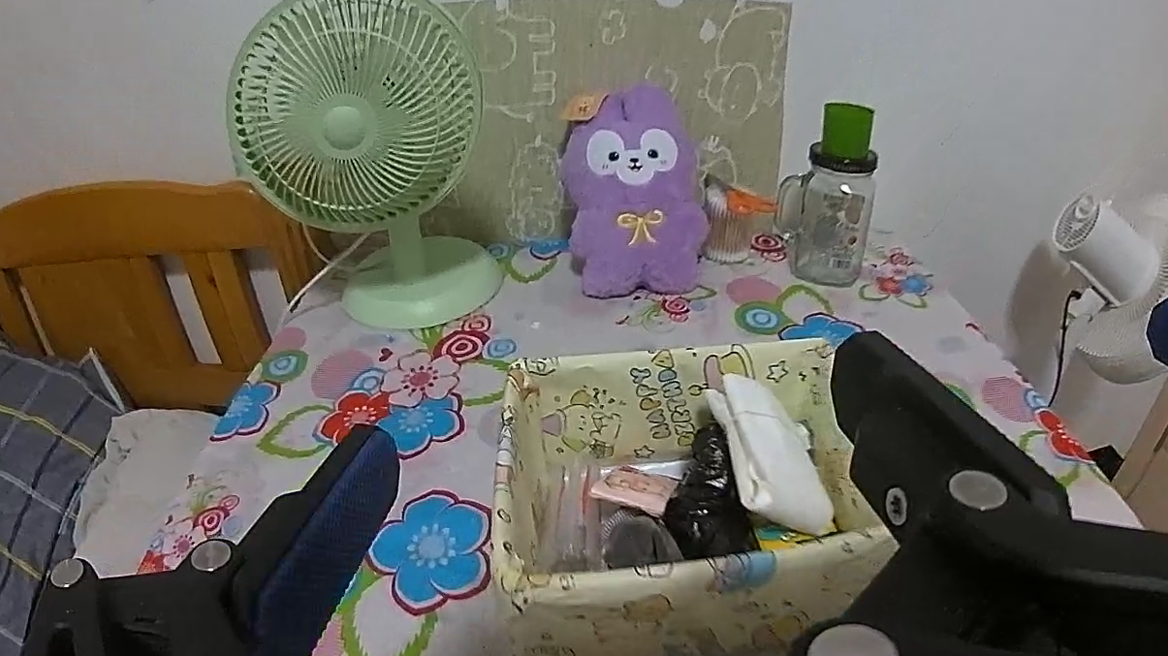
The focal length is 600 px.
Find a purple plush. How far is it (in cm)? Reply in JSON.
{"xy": [632, 202], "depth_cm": 57.2}
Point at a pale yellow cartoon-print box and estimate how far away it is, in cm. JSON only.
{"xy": [682, 599], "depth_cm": 21.5}
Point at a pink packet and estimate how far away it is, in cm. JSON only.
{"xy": [632, 486], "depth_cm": 30.6}
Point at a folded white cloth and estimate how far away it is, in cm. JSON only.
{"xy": [771, 464], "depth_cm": 28.2}
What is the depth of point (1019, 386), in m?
0.45
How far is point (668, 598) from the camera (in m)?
0.21
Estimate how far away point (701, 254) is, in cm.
67.0
